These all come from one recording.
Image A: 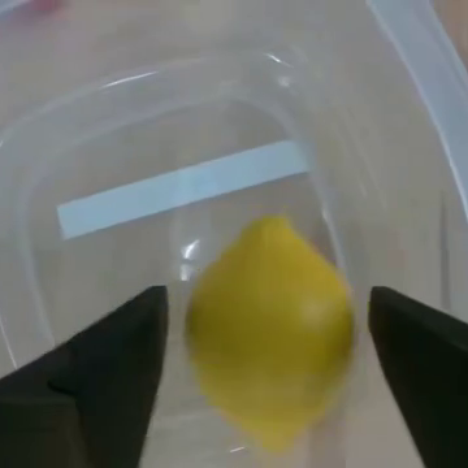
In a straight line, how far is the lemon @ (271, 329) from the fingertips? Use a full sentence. From the end effector fingertips to the lemon @ (271, 329) it is 10 mm.
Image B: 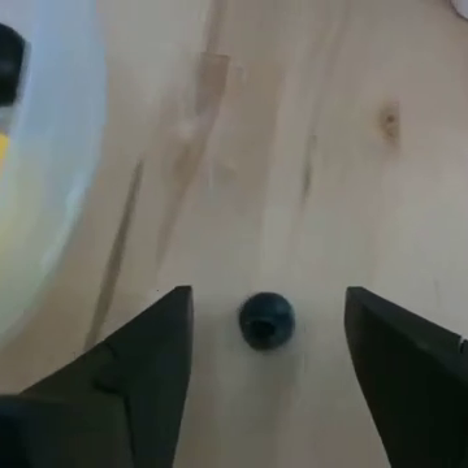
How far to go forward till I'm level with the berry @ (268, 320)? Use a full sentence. Moving straight along its axis, the tool tip reaches the level of the berry @ (268, 320) after 6 mm.
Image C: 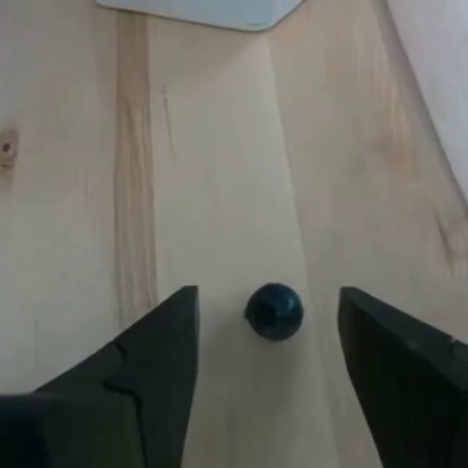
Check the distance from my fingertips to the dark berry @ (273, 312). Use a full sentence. The dark berry @ (273, 312) lies roughly 6 mm from the fingertips.
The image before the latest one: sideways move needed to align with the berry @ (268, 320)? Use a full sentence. The left/right gap between the gripper fingers and the berry @ (268, 320) measures 2 mm left.
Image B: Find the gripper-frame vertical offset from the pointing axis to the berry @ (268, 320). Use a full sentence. In the wrist view, the vertical jog that puts the tool tip in line with the berry @ (268, 320) is 8 mm down.
